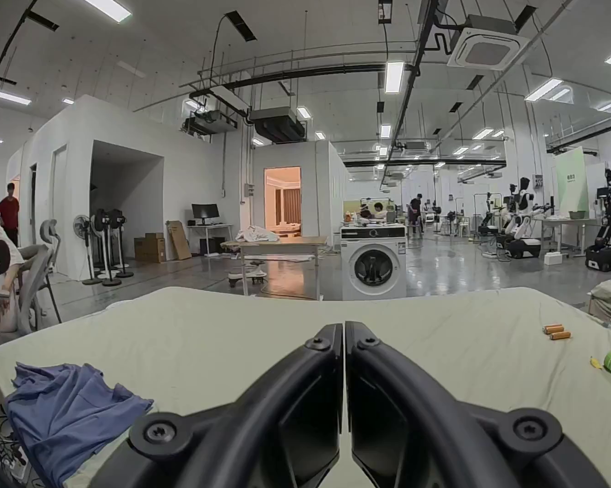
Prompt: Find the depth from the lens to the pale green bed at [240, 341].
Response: about 0.84 meters

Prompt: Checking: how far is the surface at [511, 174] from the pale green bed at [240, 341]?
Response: about 7.82 meters

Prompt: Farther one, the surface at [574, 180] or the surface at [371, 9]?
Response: the surface at [371, 9]

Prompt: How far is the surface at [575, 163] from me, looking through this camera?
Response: about 2.99 meters

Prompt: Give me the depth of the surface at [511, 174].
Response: about 5.48 meters

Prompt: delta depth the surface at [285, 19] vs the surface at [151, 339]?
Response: about 3.58 meters

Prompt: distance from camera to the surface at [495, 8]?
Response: about 2.78 meters

